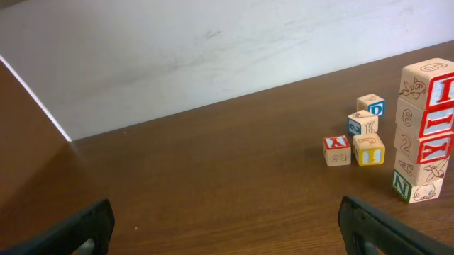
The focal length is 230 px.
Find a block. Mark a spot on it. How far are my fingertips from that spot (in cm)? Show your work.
Where the fingertips would meet: at (225, 209), depth: about 9.5 cm
Block: at (367, 144), depth: about 30.1 cm
Ahead = object depth - fingertip depth = 30.1 - 9.5 = 20.6 cm
Right of the fingertips: about 18.5 cm
Down from the fingertips: about -1.2 cm
Straight-line distance = sqrt(ahead^2 + right^2 + down^2) = sqrt(20.6^2 + 18.5^2 + (-1.2)^2) = 27.7 cm
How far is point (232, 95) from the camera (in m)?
0.635
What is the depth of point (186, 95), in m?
0.637
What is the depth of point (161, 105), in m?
0.652
